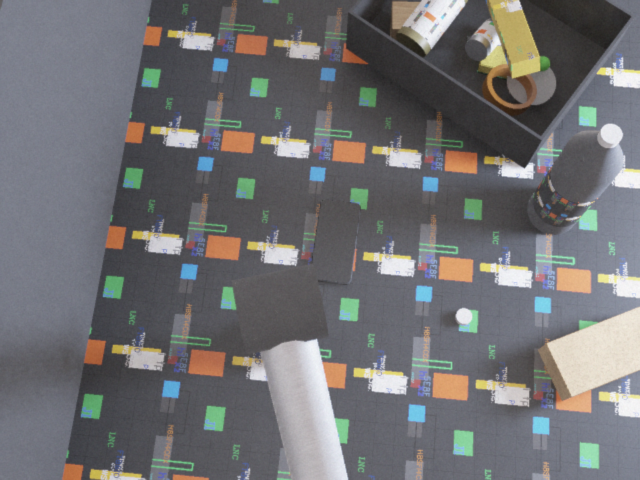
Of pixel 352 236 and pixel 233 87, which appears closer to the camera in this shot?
pixel 352 236

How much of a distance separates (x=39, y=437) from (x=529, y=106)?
3.167 ft

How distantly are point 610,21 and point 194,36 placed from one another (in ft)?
2.492

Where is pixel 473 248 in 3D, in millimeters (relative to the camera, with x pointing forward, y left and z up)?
(1447, -265, -15)

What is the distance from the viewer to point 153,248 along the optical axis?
144.5 centimetres

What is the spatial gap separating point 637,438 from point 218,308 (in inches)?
28.09

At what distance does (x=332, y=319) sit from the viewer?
1407 millimetres

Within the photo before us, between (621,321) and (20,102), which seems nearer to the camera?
(20,102)

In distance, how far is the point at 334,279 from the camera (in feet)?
4.660

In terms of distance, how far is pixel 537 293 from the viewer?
1.423m

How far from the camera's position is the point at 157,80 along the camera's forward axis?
1.548 metres

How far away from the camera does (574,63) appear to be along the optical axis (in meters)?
1.559

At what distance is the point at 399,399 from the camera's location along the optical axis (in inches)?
53.76

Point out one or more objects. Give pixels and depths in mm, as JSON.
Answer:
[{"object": "bottle", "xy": [482, 41], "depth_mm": 1452}, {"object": "phone", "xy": [336, 241], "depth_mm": 1442}]

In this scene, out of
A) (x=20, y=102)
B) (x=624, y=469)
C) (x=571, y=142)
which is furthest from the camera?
(x=624, y=469)

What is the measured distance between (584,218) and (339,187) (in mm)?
431

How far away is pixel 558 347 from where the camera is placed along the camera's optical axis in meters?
1.337

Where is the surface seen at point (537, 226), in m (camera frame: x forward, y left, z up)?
(1.452, -0.376, 0.023)
